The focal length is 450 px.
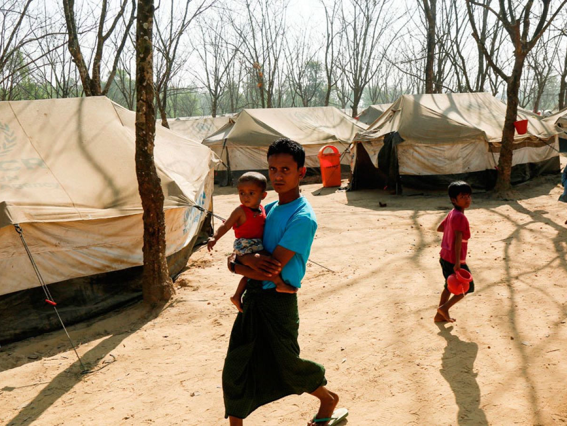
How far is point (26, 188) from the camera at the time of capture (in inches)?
183

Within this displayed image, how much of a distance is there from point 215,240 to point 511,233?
597cm

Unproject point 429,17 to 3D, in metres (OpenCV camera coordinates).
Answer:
(4.66, -6.22, 14.55)

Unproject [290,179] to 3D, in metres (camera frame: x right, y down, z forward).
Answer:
(0.03, -0.16, 2.11)

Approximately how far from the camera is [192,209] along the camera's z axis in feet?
20.5

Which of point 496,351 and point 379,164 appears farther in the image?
point 379,164

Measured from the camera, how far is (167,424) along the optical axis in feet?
9.64

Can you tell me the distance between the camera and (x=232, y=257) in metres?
2.22

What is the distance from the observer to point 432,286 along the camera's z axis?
502 centimetres

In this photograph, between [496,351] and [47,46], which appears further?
[47,46]

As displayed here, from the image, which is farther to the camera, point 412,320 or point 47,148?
point 47,148

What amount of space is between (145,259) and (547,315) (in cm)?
398

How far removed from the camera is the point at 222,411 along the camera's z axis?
3040 mm

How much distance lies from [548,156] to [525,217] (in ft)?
17.8

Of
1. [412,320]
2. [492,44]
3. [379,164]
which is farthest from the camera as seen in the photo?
[492,44]

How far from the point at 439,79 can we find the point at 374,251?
16.4m

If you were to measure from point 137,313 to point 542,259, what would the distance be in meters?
4.90

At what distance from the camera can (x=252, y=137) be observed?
50.3 ft

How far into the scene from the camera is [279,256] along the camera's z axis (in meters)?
2.04

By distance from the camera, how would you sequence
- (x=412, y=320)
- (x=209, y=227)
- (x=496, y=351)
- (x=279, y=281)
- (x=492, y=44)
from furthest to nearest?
(x=492, y=44) > (x=209, y=227) > (x=412, y=320) > (x=496, y=351) > (x=279, y=281)

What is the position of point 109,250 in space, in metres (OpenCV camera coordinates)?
(-1.90, 0.41, 4.95)

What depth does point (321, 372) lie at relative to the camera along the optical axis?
2403 millimetres

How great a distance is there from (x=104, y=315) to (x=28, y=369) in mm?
1106
